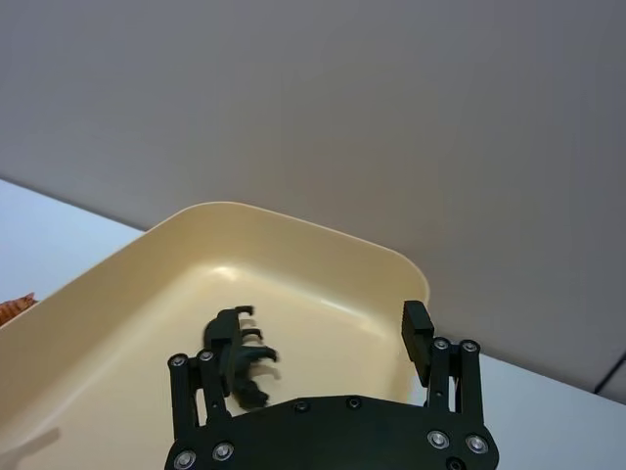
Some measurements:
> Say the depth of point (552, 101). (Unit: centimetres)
About 24.9 cm from the camera.
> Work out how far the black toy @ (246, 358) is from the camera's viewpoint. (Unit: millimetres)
Somewhere near 314 mm.
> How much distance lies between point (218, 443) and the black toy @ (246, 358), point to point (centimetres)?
It's about 21.5 cm.
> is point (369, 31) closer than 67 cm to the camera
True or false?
True.
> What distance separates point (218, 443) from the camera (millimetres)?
It's roughly 105 mm from the lens.
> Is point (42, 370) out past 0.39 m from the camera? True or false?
False.
